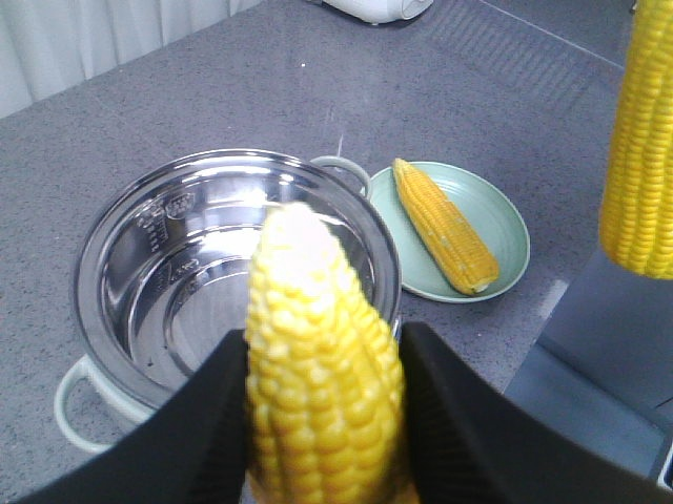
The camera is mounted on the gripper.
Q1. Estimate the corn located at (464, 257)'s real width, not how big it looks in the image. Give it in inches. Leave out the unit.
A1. 2.1

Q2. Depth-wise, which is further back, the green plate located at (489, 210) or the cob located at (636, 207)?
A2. green plate

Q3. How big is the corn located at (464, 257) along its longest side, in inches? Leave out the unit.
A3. 6.8

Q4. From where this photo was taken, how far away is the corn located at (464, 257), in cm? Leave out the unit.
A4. 53.4

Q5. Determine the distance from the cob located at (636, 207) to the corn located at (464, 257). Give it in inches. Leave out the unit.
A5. 10.9

